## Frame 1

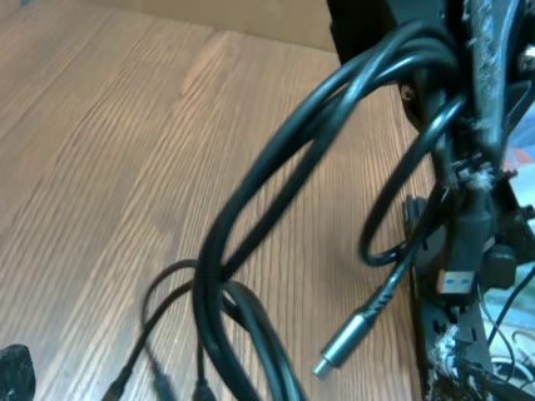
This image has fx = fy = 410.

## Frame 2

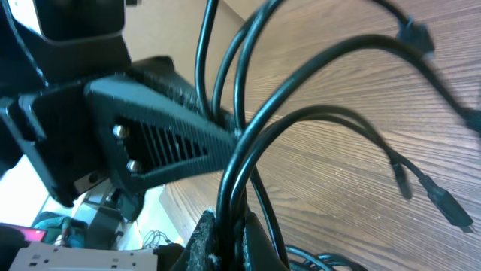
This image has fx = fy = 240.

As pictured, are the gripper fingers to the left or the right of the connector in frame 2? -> left
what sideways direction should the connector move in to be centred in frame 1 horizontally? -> right
